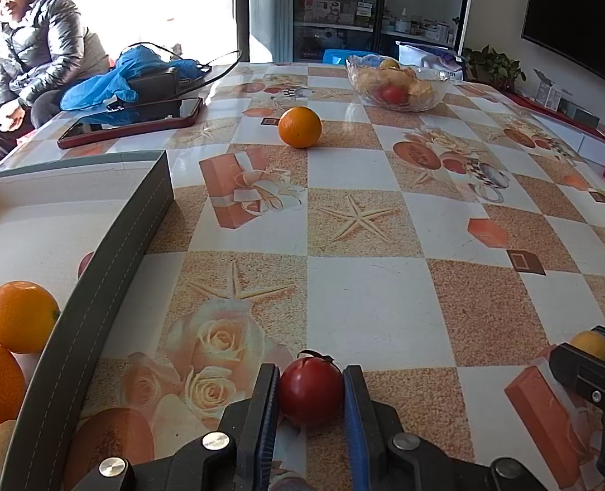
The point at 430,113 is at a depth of 14.7 inches.
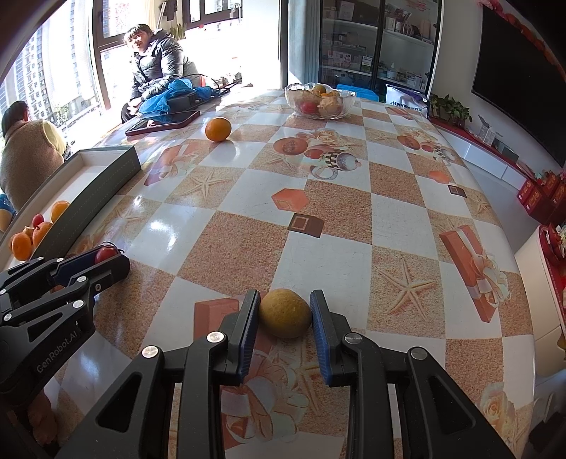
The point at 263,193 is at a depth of 7.4 inches.
